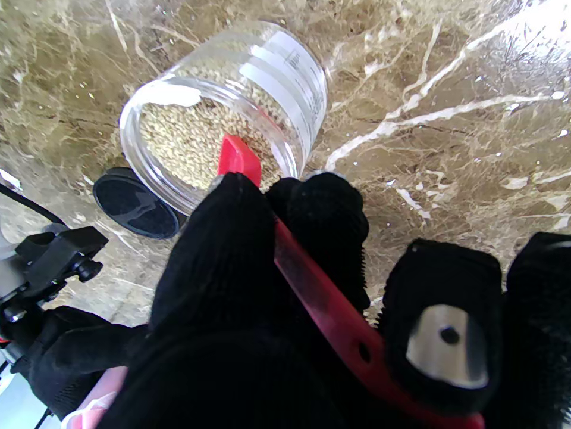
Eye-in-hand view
### What's the additional depth of the spot at (350, 51) compared with the jar @ (228, 114)?
4.1cm more distance.

### What's the additional depth of the lid @ (135, 204) compared with the spot at (128, 67)?
9.8cm more distance.

### What's the additional depth of the spot at (103, 311) compared with the spot at (156, 123)?
49.4cm more distance.

### What's the additional depth of the spot at (85, 61) compared with the spot at (314, 45)?
5.1cm more distance.

### depth from camera for the spot at (136, 52)
It's roughly 22.8cm from the lens.

### Calculate the distance from the jar @ (228, 114) to the lid @ (135, 204).
That's roughly 22.6cm.

### How far off is the spot at (85, 61) from the spot at (156, 123)?
Estimated: 13.0cm.

